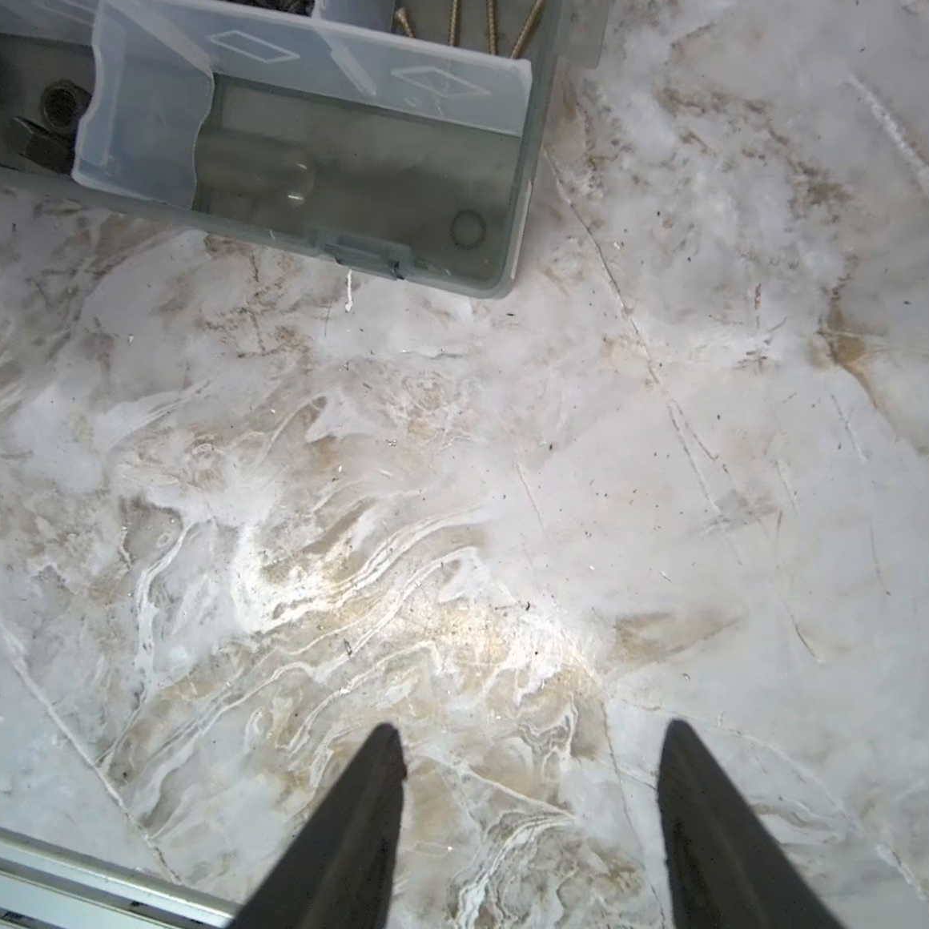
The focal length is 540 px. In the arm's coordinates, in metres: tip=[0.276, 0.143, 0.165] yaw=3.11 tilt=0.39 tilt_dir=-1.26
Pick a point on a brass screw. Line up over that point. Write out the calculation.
Brass screw: pixel (524, 22)
Where the gripper would land: (572, 530)
Offset right in the picture: about -0.019 m
Offset up in the picture: about 0.198 m
Picture right, in the arm's axes = (cos(yaw), sin(yaw)) = (cos(3.11), sin(3.11)) = (-1.000, 0.032)
Picture up, in the arm's axes = (-sin(yaw), cos(yaw)) = (-0.032, -1.000)
Move = offset right * picture right + offset up * picture up = -0.019 * (-1.000, 0.032) + 0.198 * (-0.032, -1.000) = (0.013, -0.199) m
Target = tip + move = (0.276, 0.143) + (0.013, -0.199) = (0.289, -0.056) m
Distance to move = sqrt(0.013^2 + (-0.199)^2) = 0.199 m
Lined up before moving (within 0.02 m)? 0.199 >= 0.02, so no
